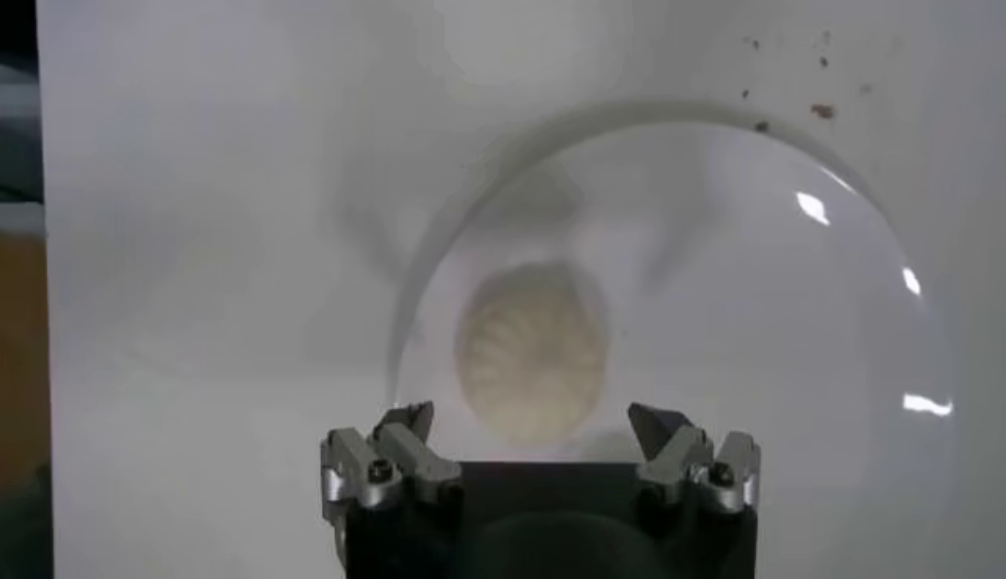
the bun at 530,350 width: 8.5 cm
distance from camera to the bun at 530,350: 27.7 cm
